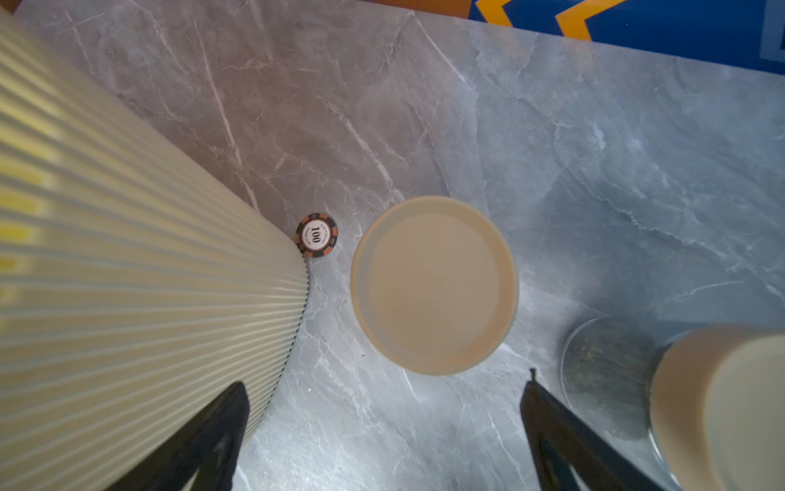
Question: Set the gripper width for the beige lid seen at (434, 273): how wide is it (inches)? Just the number.
Answer: 3.1

Question: Set the gripper width for the small poker chip: how wide is it (inches)? Just the number.
Answer: 1.6

